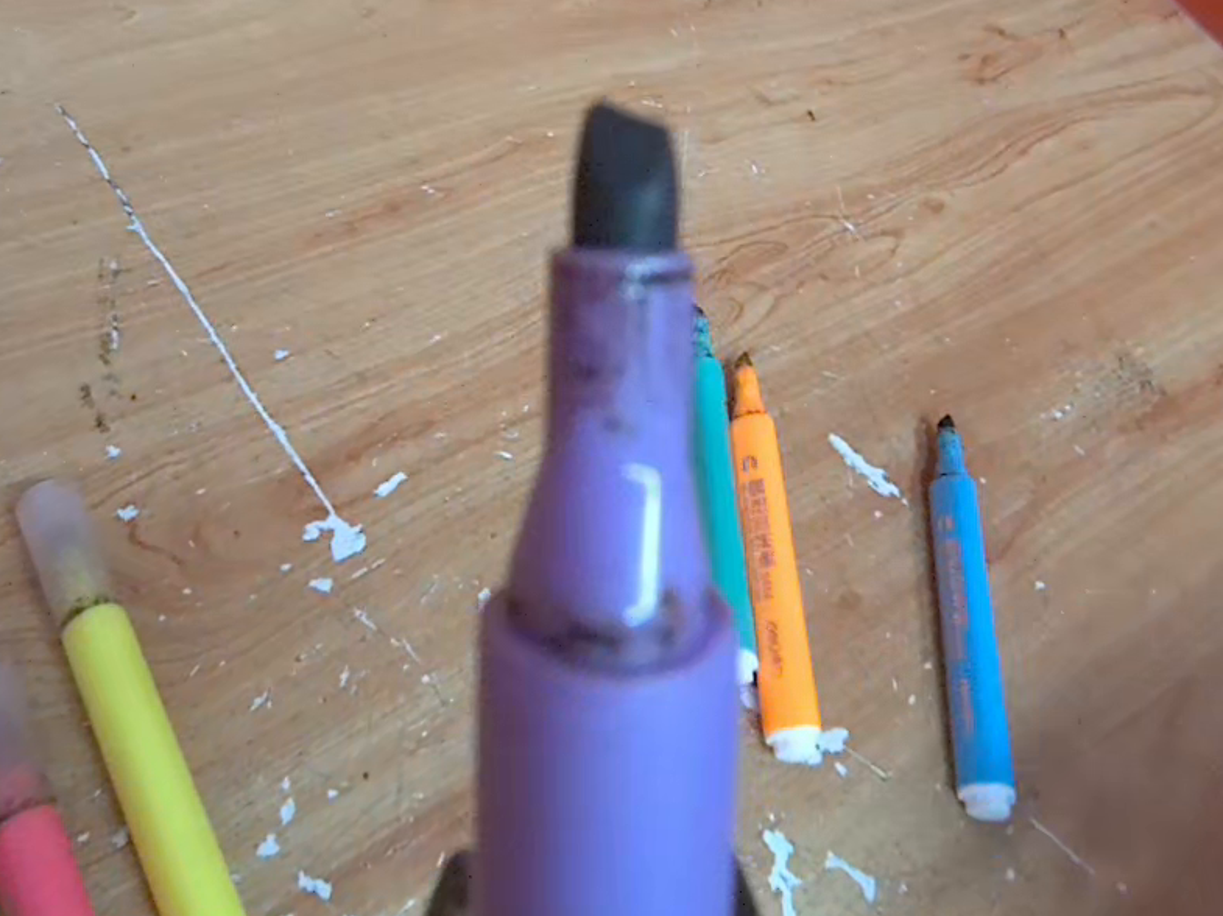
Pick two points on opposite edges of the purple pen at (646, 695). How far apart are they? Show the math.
Real span ≈ 1.4 cm
Endpoints: (479, 688), (741, 699)
Apparent span = sqrt((741 - 479)^2 + (699 - 688)^2) = 262 px
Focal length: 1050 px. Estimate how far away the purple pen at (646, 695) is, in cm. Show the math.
Distance = focal length * real span / apparent span = 1050 * 1.4 / 262 = 5.6 cm
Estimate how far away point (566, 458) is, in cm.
5.4
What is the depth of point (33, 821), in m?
0.230
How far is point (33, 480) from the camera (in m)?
0.284
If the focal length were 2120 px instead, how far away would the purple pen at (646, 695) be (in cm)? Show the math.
Distance = focal length * real span / apparent span = 2120 * 1.4 / 262 = 11.3 cm
